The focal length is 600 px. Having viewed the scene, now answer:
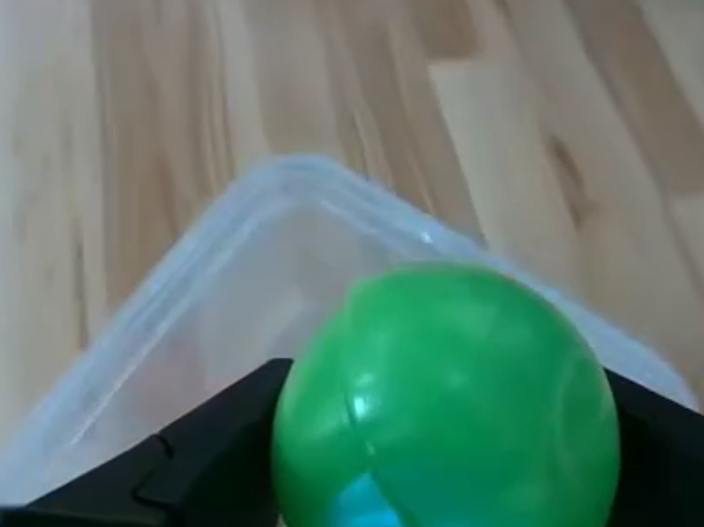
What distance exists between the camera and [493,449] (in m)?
0.068

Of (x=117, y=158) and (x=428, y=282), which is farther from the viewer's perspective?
(x=117, y=158)

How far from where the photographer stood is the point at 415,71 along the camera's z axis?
0.307 meters

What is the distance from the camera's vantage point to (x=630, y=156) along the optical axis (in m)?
0.288

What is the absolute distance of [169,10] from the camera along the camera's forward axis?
319mm

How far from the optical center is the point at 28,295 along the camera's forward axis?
0.825 ft

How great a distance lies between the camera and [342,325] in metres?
0.080

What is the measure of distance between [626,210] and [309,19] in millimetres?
187

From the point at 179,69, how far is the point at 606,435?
11.14 inches

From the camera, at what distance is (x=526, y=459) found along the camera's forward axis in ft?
0.223

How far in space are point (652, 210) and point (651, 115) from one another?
0.056m

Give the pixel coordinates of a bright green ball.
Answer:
[446,433]

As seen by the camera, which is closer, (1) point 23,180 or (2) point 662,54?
(1) point 23,180

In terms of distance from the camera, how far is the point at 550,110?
0.298 m

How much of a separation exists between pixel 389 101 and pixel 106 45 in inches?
5.65

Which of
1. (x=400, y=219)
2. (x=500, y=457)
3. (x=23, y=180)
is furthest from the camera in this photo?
(x=23, y=180)

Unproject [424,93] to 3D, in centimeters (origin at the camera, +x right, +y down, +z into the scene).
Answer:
(3.7, -8.4, 30.1)

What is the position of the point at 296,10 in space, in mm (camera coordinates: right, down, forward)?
(-29, -133, 321)
